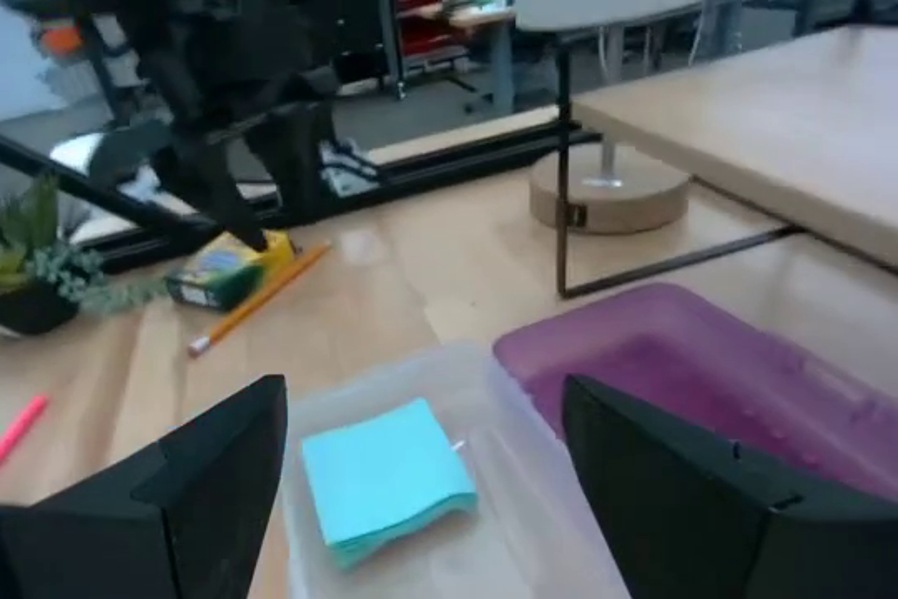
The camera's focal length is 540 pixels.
Lining my fingers up with the thin pink stick takes a sideways move of 27 cm left.
The straight-line distance between the gripper tips and the pencil at (208,340) is 35 cm.
To bring the jaws onto the thin pink stick vertically in the wrist view, the gripper should travel 17 cm down.
